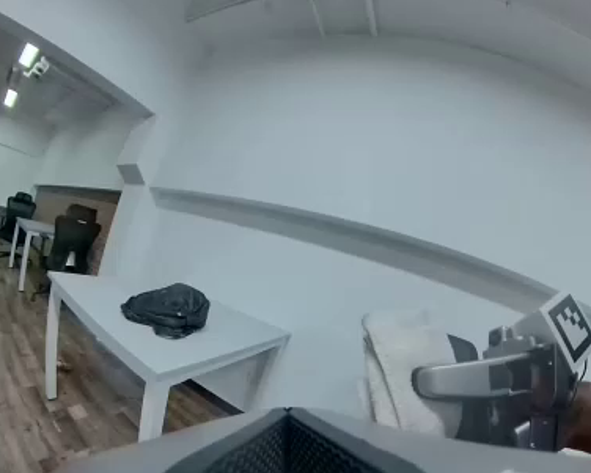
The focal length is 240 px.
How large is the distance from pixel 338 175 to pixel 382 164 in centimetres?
26.2

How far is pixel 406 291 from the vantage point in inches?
49.72

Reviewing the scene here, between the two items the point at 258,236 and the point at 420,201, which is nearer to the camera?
the point at 420,201

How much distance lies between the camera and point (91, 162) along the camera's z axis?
2796 millimetres

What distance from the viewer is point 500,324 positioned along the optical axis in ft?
3.403

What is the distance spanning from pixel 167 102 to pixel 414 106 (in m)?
2.075

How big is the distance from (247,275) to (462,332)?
1.397m

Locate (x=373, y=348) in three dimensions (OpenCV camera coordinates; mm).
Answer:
(69, 94, 184)

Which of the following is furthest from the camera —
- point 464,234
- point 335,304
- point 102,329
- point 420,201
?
point 335,304

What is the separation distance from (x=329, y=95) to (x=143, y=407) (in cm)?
199.9

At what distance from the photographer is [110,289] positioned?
3.241ft

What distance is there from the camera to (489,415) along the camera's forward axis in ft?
0.456

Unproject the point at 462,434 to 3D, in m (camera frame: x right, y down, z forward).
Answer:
(0.162, 0.173, 0.144)

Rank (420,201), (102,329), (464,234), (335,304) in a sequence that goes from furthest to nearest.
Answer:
(335,304) → (420,201) → (464,234) → (102,329)

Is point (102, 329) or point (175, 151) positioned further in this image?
point (175, 151)

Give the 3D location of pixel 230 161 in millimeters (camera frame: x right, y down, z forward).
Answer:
(-470, -565, 1744)

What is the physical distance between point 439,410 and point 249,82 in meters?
2.392

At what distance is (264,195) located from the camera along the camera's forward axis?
155.3cm

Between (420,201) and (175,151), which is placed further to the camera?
(175,151)

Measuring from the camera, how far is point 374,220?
50.56 inches

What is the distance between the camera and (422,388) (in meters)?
0.149

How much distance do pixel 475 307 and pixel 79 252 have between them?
354.8cm

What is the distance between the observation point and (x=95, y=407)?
0.892 meters
